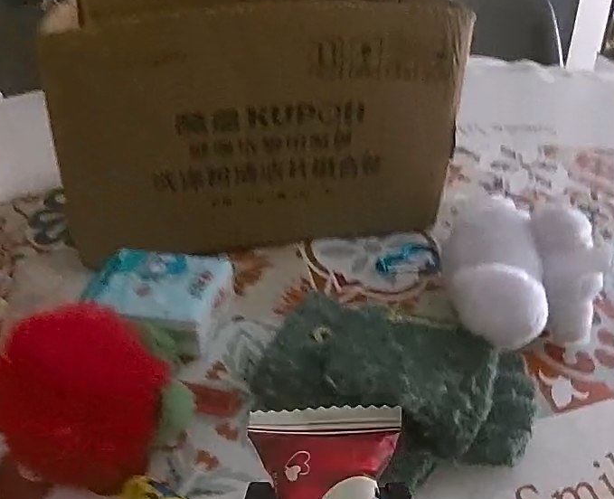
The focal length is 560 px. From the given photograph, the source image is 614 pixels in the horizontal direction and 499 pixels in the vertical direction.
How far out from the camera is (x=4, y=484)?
0.674ft

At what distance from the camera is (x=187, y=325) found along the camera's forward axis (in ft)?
0.843

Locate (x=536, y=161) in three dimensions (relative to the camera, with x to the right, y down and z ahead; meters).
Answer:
(0.210, -0.089, 0.484)

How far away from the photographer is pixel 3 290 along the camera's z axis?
31.5 cm

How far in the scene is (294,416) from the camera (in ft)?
0.394

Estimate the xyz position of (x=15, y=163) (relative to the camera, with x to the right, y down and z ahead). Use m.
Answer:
(-0.267, -0.090, 0.462)

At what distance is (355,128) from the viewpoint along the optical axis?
0.310m

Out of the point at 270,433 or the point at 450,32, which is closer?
the point at 270,433

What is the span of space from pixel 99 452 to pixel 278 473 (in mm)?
117

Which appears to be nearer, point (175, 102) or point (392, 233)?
point (175, 102)

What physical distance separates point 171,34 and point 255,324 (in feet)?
0.515

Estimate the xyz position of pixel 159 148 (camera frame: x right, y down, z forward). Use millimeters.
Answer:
(-79, -56, 291)

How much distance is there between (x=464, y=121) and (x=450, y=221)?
8.09 inches

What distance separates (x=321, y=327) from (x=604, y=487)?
0.506 feet

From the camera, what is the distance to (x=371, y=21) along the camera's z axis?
0.895 feet

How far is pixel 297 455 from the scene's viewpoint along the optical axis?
0.358ft

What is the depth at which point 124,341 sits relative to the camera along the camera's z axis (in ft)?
0.697

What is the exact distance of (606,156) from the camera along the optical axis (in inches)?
20.22

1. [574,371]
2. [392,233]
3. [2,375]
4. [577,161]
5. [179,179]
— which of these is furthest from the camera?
[577,161]

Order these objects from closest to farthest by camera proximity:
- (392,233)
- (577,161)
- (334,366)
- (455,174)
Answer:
(334,366), (392,233), (455,174), (577,161)

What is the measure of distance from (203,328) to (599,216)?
32.9cm

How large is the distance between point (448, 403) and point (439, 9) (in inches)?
8.01

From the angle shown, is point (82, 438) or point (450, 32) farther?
point (450, 32)
